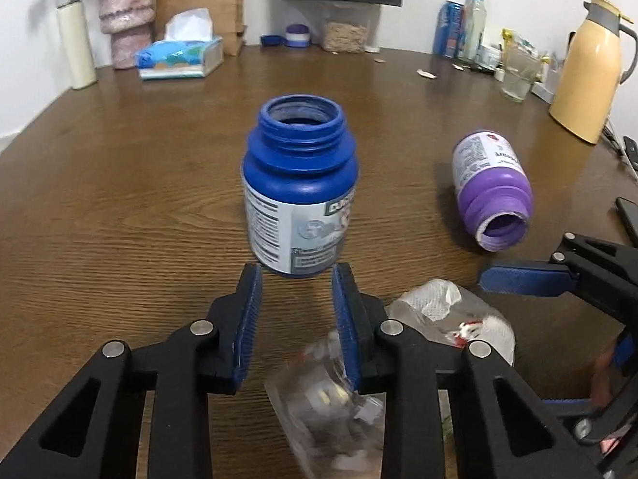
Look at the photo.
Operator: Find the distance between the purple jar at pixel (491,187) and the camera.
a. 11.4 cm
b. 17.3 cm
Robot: b
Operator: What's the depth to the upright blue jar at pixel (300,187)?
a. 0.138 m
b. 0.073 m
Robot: a
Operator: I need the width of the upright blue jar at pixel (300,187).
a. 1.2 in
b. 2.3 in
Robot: b
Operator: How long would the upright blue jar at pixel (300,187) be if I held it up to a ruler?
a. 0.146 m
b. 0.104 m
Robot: b
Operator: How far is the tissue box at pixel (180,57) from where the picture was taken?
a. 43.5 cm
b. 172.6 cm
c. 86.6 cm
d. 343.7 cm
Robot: a
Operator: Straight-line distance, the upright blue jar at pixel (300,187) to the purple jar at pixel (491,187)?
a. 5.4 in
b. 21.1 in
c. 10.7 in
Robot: a
